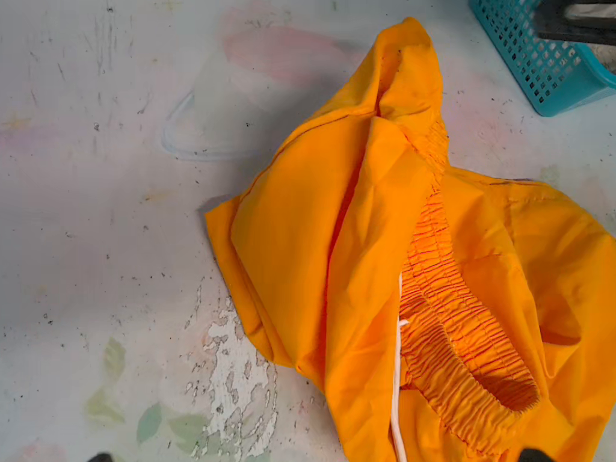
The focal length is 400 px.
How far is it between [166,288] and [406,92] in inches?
9.44

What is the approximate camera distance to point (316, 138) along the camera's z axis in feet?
0.946

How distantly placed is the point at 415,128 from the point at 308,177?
0.265ft

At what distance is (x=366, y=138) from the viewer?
0.912 ft

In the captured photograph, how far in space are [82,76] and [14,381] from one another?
0.256 meters

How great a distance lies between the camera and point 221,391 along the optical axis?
1.074ft

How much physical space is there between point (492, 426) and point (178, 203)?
30.1 centimetres

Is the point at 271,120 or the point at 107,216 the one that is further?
the point at 271,120

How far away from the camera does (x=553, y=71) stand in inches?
18.57

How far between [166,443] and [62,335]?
111 millimetres

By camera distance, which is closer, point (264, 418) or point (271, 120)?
point (264, 418)

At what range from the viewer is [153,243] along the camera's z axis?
0.353m

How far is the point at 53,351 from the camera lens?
31.0cm

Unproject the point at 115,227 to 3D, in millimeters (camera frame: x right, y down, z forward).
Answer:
(-165, -3, 351)

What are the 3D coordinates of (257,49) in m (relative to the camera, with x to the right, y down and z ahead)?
(-0.057, -0.187, 0.451)

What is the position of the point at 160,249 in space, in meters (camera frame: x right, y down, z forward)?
(-0.127, 0.015, 0.353)

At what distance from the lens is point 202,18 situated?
447 mm

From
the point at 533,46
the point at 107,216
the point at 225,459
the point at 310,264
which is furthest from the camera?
the point at 533,46

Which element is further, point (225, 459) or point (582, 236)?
point (582, 236)

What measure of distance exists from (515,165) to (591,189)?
0.360 ft

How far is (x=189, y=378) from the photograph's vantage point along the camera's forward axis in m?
0.325

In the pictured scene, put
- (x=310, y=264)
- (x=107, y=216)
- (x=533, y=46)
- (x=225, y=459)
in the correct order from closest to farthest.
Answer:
(x=310, y=264) < (x=225, y=459) < (x=107, y=216) < (x=533, y=46)

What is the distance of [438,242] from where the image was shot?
0.338 metres
